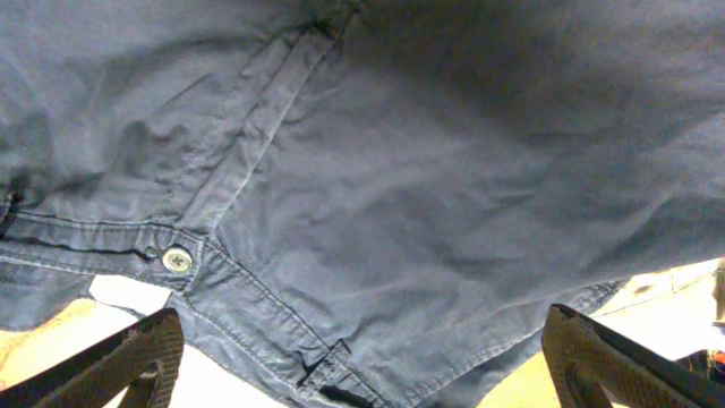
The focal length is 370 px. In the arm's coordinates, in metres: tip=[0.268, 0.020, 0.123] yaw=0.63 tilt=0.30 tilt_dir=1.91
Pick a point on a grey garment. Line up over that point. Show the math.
Grey garment: pixel (416, 164)
Spot straight below the gripper: (340, 227)
Offset right in the picture ≈ 0.046 m
Offset up in the picture ≈ 0.039 m
Picture right, in the arm's axes = (cos(yaw), sin(yaw)) = (cos(0.63), sin(0.63)) = (0.808, 0.589)
Picture up, in the arm's axes = (-sin(yaw), cos(yaw)) = (-0.589, 0.808)
Move = offset right × picture right + offset up × picture up = 0.046 × (0.808, 0.589) + 0.039 × (-0.589, 0.808) = (0.014, 0.059) m
Goal = tip + move = (0.268, 0.020) + (0.014, 0.059) = (0.282, 0.079) m
Distance to move = √(0.014² + 0.059²) = 0.061 m
Lined up to begin with (within 0.02 m)? 0.061 ≥ 0.02, so no
